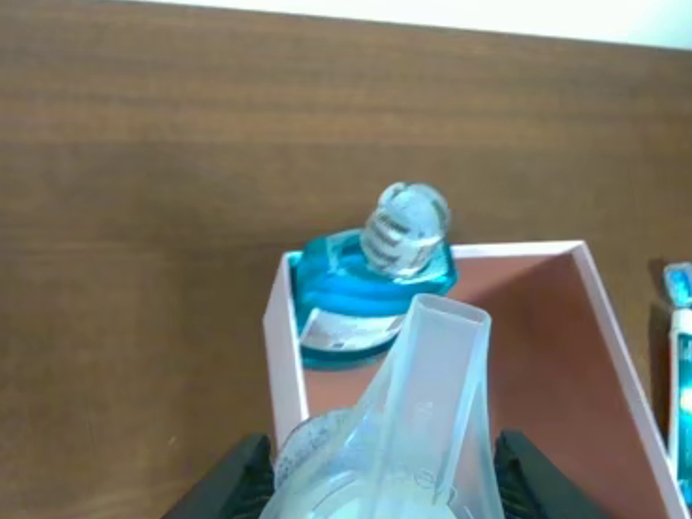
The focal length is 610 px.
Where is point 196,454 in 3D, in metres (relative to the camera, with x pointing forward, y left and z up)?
(0.358, 0.085, -0.111)

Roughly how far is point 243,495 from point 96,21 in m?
0.51

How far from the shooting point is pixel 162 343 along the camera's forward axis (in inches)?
15.15

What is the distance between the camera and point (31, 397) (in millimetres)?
354

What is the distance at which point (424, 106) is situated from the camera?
532mm

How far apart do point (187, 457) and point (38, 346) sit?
0.356ft

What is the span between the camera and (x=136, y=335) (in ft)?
1.26

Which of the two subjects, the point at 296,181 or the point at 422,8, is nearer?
the point at 296,181

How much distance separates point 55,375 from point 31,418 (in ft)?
0.09

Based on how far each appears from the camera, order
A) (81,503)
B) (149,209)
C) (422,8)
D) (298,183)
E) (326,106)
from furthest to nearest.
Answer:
(422,8) > (326,106) > (298,183) > (149,209) > (81,503)

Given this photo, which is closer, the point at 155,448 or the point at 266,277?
the point at 155,448

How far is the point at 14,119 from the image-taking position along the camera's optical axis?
43.6 cm

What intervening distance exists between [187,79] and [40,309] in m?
0.21

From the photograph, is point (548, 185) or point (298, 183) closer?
point (298, 183)

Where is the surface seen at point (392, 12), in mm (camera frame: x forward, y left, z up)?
(564, -43, 231)

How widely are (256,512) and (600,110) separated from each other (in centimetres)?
59.6

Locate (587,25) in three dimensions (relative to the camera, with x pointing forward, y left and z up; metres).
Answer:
(0.617, -0.253, 0.245)

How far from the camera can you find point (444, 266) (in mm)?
292

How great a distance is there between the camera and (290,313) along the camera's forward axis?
31.1 cm

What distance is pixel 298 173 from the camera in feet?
1.53

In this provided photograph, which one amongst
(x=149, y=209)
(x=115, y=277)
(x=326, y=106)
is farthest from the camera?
(x=326, y=106)

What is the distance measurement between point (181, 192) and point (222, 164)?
0.127 ft

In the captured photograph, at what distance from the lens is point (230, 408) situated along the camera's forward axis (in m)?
0.37
